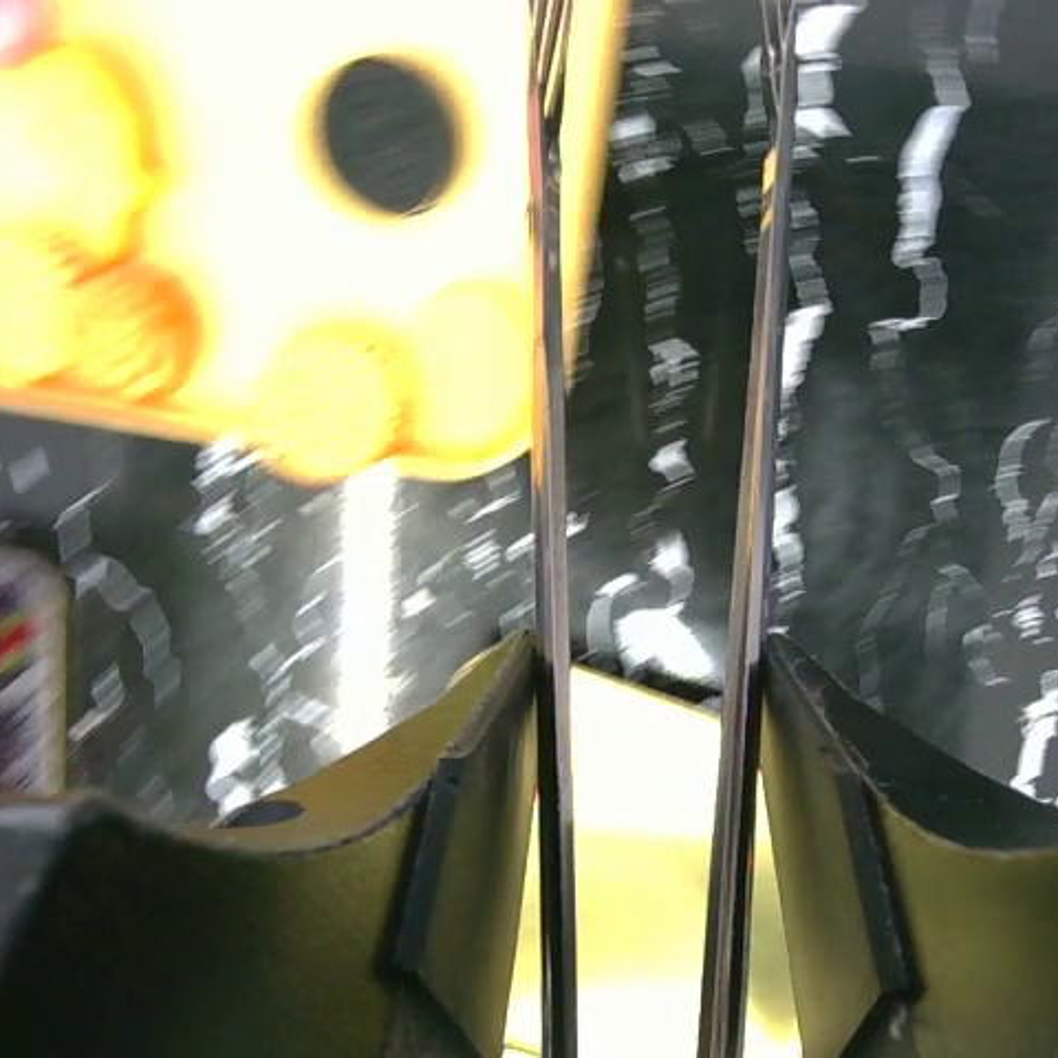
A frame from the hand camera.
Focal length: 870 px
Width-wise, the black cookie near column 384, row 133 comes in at 5 cm.
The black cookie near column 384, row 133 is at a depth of 27 cm.
